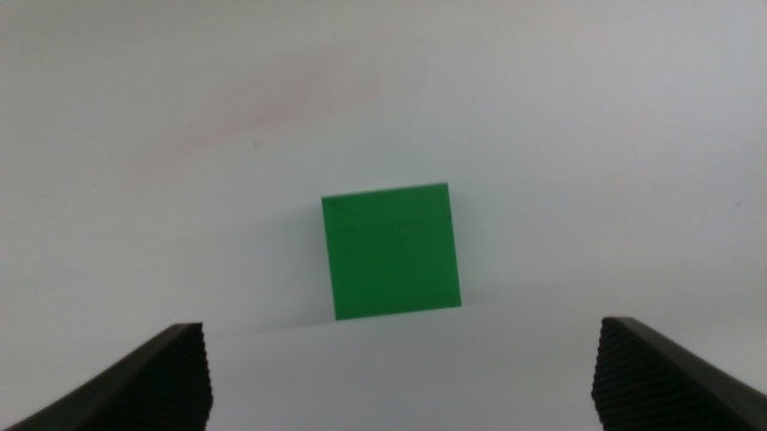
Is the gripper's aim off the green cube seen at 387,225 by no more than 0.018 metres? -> yes
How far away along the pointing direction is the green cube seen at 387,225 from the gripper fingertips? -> 10.2 centimetres
